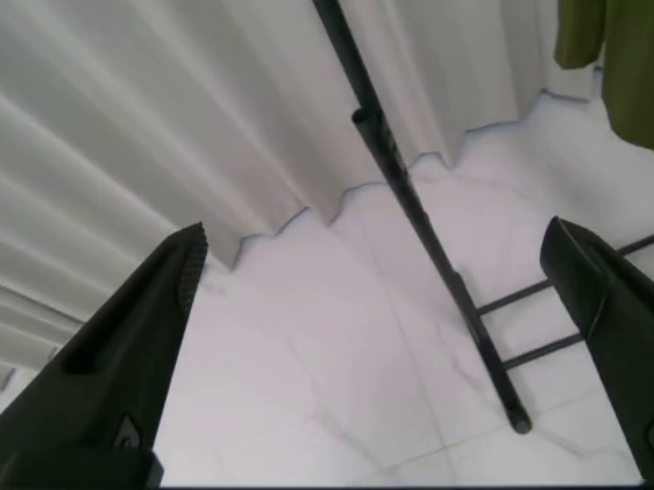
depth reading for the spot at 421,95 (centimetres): 114
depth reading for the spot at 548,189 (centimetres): 117
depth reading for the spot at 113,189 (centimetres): 119
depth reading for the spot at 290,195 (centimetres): 142
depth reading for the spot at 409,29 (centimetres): 100
